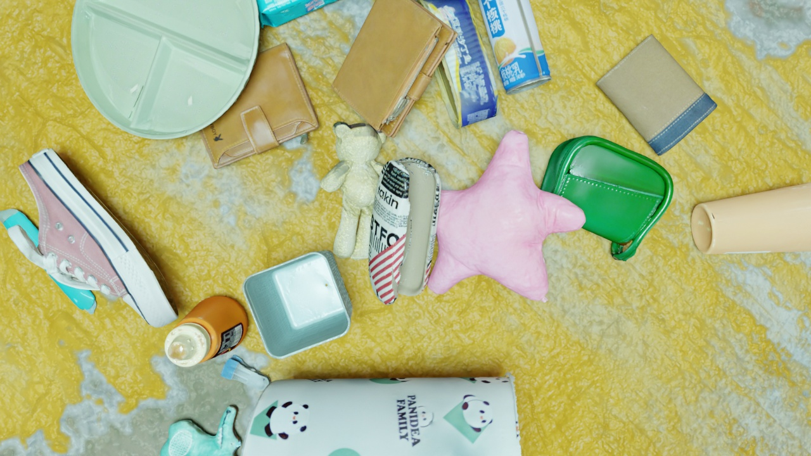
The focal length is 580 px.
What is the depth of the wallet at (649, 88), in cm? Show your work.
Endpoints: (623, 57), (689, 132)
Real size ≈ 11.4 cm
Apparent size = √((689 - 623)² + (132 - 57)²) = 100 px
Distance = focal length · real size / apparent size = 580 · 11.4 / 100 = 66.1 cm
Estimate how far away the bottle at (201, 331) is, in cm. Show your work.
Endpoints: (175, 365), (240, 303)
Real size ≈ 9.4 cm
Apparent size = √((240 - 175)² + (365 - 303)²) = 90 px
Distance = focal length · real size / apparent size = 580 · 9.4 / 90 = 60.6 cm
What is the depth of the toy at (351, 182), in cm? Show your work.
Endpoints: (361, 123), (337, 257)
Real size ≈ 15.4 cm
Apparent size = √((361 - 337)² + (257 - 123)²) = 136 px
Distance = focal length · real size / apparent size = 580 · 15.4 / 136 = 65.7 cm
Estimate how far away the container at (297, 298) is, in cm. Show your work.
Endpoints: (255, 321), (345, 286)
Real size ≈ 10.5 cm
Apparent size = √((345 - 255)² + (321 - 286)²) = 97 px
Distance = focal length · real size / apparent size = 580 · 10.5 / 97 = 62.8 cm
